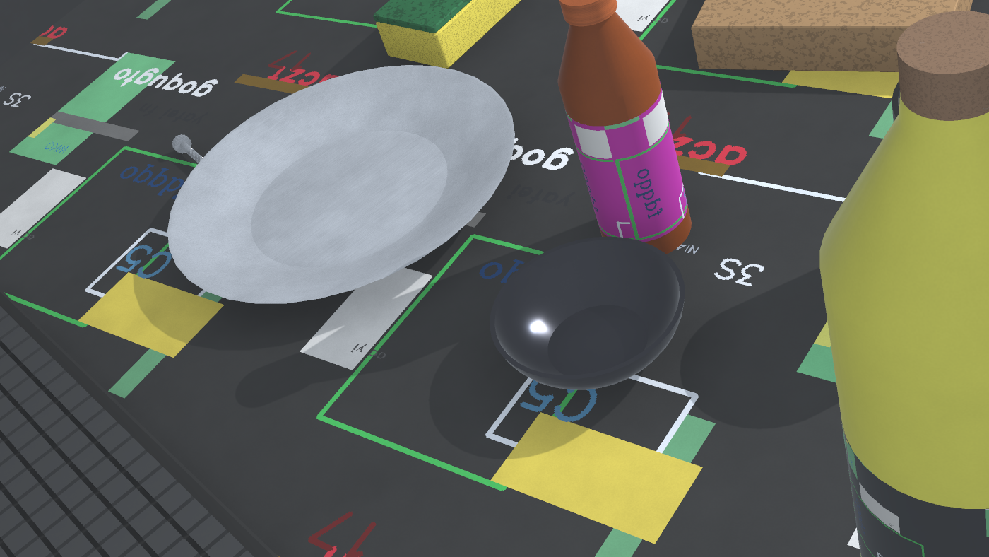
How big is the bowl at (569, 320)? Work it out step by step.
Physical size: about 11.1 cm
Edges: (495, 345), (683, 282)
Size in pixels = sqrt((683 - 495)^2 + (345 - 282)^2) = 198 px
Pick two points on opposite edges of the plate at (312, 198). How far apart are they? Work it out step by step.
Physical size: about 25.5 cm
Edges: (177, 266), (504, 102)
Size in pixels = sqrt((504 - 177)^2 + (266 - 102)^2) = 366 px
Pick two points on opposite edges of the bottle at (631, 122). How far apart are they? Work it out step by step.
Physical size: about 5.5 cm
Edges: (573, 136), (667, 114)
Size in pixels = sqrt((667 - 573)^2 + (136 - 114)^2) = 97 px
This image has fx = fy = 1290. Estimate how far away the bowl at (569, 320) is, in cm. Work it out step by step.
Depth = focal length * physical size / size in pixels = 1290 * 11.1 / 198 = 72.3 cm
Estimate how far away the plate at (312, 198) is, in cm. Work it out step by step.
Depth = focal length * physical size / size in pixels = 1290 * 25.5 / 366 = 89.9 cm
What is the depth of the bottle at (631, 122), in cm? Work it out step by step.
Depth = focal length * physical size / size in pixels = 1290 * 5.5 / 97 = 73.1 cm
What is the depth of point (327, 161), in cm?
95.6
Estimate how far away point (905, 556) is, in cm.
46.4
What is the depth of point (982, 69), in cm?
34.5
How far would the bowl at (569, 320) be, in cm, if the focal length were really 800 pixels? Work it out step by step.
Depth = focal length * physical size / size in pixels = 800 * 11.1 / 198 = 44.8 cm
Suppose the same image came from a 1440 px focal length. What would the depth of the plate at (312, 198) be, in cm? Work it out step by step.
Depth = focal length * physical size / size in pixels = 1440 * 25.5 / 366 = 100.3 cm
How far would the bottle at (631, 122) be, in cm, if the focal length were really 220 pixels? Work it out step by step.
Depth = focal length * physical size / size in pixels = 220 * 5.5 / 97 = 12.5 cm
